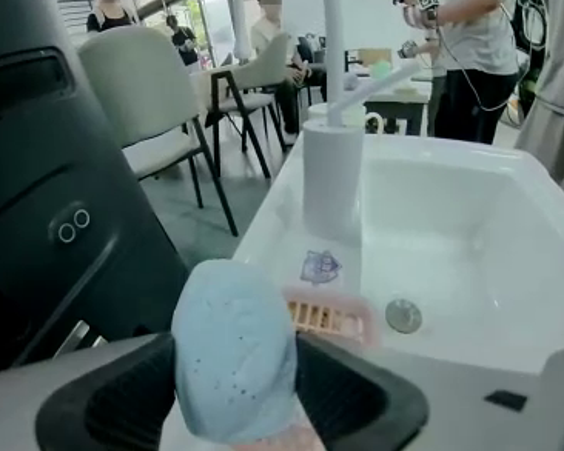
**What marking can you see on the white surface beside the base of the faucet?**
There is a small purple printed design on it.

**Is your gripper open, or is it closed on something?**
It is closed on a light blue object with small holes in it.

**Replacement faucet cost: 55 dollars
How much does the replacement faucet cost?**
55 dollars

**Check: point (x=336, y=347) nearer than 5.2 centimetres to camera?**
no

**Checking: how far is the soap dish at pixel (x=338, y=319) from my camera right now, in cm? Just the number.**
17.4

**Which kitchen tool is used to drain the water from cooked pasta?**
A colander

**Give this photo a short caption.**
Gripper working beside a white sink

